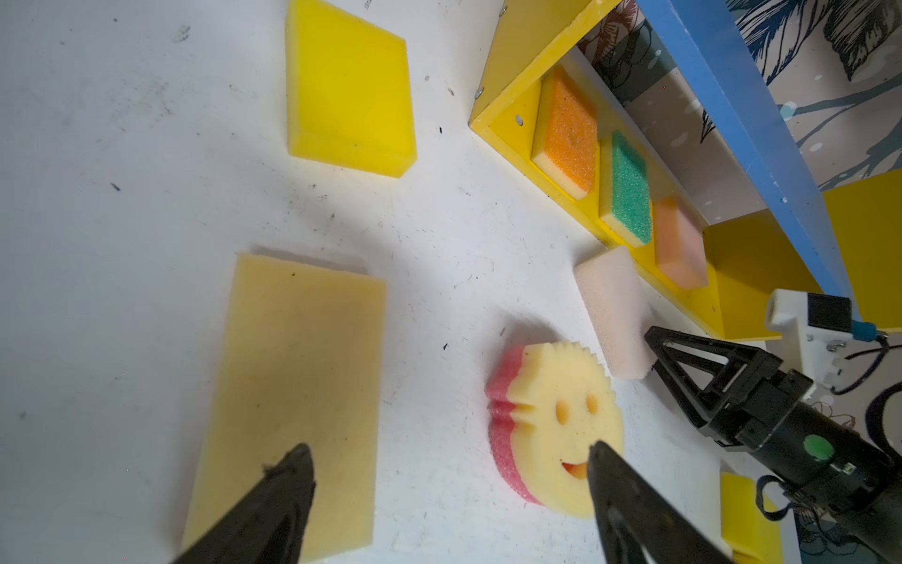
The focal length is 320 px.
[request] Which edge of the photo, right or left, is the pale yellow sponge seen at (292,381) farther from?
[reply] right
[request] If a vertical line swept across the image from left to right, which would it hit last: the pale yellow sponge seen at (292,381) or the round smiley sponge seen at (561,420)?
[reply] the round smiley sponge
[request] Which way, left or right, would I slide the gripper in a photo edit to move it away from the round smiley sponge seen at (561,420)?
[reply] left
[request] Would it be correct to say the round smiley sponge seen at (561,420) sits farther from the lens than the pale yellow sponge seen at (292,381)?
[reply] yes
